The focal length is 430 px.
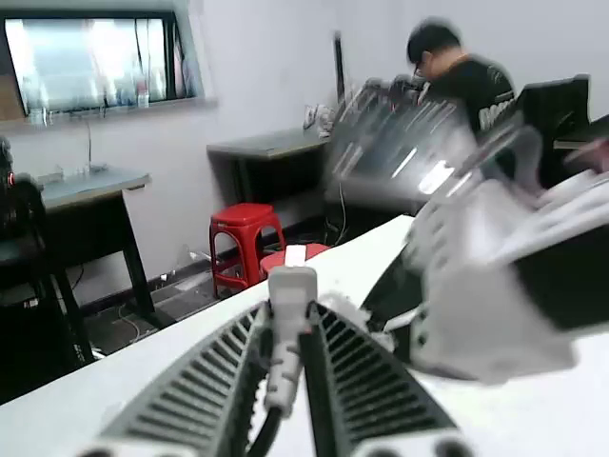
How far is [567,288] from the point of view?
12.2 cm

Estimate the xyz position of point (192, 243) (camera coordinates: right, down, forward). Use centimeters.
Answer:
(-59.5, 7.7, 229.2)

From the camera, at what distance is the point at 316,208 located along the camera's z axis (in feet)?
8.549

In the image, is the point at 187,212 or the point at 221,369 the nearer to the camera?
the point at 221,369

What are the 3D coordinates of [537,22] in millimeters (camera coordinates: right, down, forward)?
(945, -837, 1746)

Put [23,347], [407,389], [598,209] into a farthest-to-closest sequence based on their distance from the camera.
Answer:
1. [23,347]
2. [598,209]
3. [407,389]

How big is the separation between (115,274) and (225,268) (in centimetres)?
51.8

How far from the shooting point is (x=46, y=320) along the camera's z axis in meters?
1.319

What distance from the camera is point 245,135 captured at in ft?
7.726

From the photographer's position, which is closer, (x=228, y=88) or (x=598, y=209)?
(x=598, y=209)

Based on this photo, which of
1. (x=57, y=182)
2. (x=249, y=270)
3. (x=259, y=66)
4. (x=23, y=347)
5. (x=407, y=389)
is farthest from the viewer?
(x=259, y=66)

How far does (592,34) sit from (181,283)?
2.087 m

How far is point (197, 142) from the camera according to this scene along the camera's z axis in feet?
7.220

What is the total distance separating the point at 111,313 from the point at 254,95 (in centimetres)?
132.5

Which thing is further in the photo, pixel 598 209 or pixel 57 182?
pixel 57 182

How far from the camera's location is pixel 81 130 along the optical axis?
1.859 metres

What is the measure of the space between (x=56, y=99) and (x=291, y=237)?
1328 mm

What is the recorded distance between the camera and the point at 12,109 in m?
1.684

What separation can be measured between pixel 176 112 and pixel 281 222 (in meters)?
0.800

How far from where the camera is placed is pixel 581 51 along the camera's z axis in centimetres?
163.7

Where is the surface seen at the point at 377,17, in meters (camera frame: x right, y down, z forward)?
(0.405, -1.171, 2.395)

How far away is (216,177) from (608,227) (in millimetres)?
2276

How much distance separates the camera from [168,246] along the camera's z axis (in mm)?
2208
